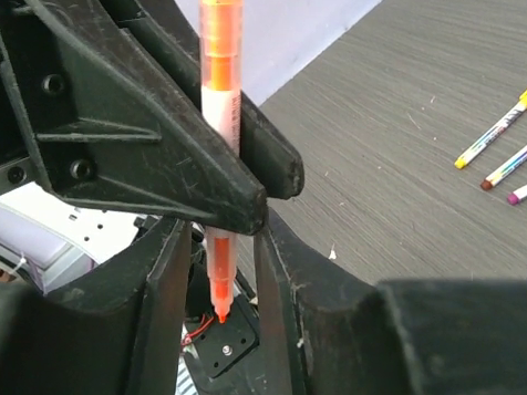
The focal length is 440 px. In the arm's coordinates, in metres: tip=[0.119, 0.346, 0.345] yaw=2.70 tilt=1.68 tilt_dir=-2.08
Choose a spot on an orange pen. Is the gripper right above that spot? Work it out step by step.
Orange pen: at (225, 30)
Spot straight below the gripper: (221, 214)
Offset right in the image ≈ 0.036 m
Offset up in the image ≈ -0.002 m
Image right, in the arm's axes = (cos(yaw), sin(yaw)) = (cos(2.70), sin(2.70)) = (-0.904, 0.427)
Image up, in the arm's axes = (-sin(yaw), cos(yaw)) = (-0.427, -0.904)
Move = offset right × image right + offset up × image up = 0.036 × (-0.904, 0.427) + (-0.002) × (-0.427, -0.904) = (-0.032, 0.017) m
Goal = tip + move = (0.119, 0.346) + (-0.032, 0.017) = (0.087, 0.363) m
Distance to move = √((-0.032)² + 0.017²) = 0.036 m
Lined up (within 0.02 m)? 0.036 ≥ 0.02, so no
